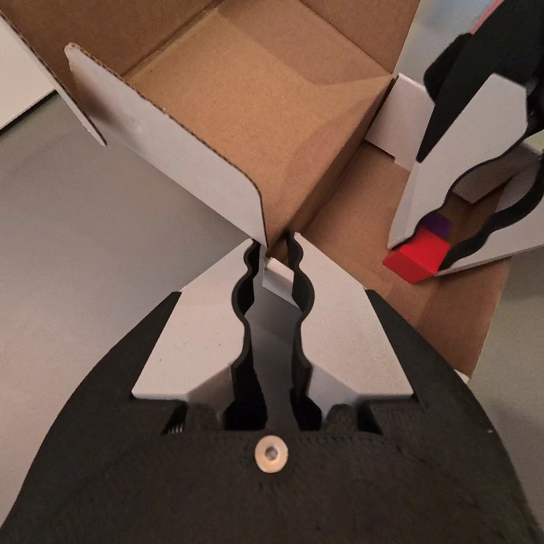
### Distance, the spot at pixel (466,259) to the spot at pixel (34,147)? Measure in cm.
28.9 cm

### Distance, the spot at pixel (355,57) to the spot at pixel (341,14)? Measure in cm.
2.4 cm

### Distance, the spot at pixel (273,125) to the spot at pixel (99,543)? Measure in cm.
15.8 cm

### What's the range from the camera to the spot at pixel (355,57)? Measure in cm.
16.2 cm

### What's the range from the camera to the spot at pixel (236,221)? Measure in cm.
12.2 cm

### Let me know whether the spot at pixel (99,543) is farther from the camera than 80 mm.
No

